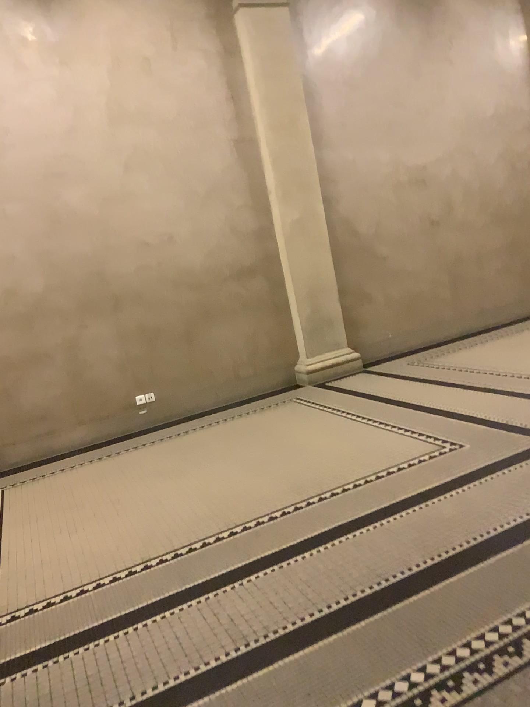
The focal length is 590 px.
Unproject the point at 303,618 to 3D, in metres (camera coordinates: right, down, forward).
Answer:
(0.15, 1.05, 2.27)

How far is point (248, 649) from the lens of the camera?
2.15m

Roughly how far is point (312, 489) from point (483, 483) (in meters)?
0.98

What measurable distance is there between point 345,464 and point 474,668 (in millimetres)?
2038

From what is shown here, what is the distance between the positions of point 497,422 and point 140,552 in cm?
255

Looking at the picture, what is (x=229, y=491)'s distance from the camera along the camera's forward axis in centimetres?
378

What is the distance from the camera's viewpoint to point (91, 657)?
2289 mm

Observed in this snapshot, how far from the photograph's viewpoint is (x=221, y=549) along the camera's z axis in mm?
2990

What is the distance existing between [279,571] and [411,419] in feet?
7.33

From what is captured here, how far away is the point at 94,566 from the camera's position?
121 inches

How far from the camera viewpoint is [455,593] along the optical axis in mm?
2254

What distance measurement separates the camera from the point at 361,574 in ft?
8.18

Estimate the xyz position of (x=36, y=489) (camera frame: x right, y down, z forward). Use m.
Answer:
(-1.78, 1.12, 4.60)

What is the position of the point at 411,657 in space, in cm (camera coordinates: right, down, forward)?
(49, 104, 196)

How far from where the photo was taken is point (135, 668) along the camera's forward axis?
7.10 ft

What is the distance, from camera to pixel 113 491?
4172 millimetres
